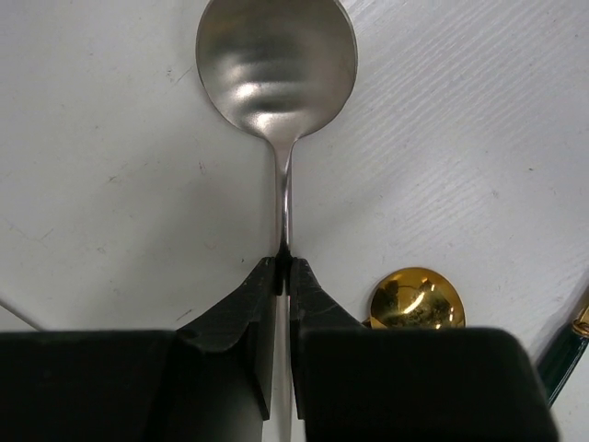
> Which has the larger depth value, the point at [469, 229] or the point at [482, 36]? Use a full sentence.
Out of the point at [469, 229] and the point at [482, 36], the one further from the camera is the point at [469, 229].
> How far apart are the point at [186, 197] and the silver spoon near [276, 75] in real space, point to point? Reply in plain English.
Straight-line distance, the point at [186, 197] to the silver spoon near [276, 75]: 0.056 m.
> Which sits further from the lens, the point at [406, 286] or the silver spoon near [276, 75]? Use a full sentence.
Comparing the silver spoon near [276, 75] with the point at [406, 286], the object at greater depth is the point at [406, 286].
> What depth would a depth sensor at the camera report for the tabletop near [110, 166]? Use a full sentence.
In this image, the depth of the tabletop near [110, 166] is roughly 0.132 m.
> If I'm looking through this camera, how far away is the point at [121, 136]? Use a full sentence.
The point at [121, 136] is at a depth of 0.128 m.
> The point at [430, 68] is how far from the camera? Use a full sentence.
The point at [430, 68] has a depth from the camera of 0.123 m.
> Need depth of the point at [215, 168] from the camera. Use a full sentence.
In camera coordinates, the point at [215, 168] has a depth of 0.134 m.
